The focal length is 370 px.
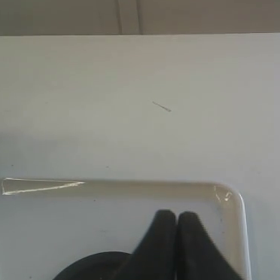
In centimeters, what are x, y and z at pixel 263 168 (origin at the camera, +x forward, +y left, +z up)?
(36.3, -12.4, -2.8)

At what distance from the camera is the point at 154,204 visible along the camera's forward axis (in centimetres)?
34.2

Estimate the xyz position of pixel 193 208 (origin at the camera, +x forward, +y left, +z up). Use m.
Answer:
(0.333, -0.049, -0.062)

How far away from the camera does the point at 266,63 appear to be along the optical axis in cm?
56.2

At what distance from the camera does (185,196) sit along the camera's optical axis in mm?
345

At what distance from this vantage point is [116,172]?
1.272ft

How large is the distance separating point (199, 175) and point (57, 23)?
56.7 cm

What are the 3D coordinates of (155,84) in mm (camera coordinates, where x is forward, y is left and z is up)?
(547, -23, 82)

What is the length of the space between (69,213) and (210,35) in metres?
0.477

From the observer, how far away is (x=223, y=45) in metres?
0.641

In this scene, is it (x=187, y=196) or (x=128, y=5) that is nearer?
(x=187, y=196)

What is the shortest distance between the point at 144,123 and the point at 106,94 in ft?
0.337

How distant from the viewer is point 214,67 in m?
0.573

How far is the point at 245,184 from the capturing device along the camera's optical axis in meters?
0.347

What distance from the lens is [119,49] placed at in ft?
2.238

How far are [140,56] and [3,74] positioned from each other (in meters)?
0.227

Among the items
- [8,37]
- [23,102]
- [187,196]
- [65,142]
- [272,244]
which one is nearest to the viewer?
[272,244]

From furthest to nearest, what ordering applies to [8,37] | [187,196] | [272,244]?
1. [8,37]
2. [187,196]
3. [272,244]

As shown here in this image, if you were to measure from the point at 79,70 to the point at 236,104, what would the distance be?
0.906 feet

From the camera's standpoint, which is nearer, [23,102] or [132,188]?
[132,188]

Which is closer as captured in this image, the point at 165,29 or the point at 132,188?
the point at 132,188

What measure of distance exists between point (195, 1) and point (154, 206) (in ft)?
1.770

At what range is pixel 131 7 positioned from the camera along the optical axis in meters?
0.766
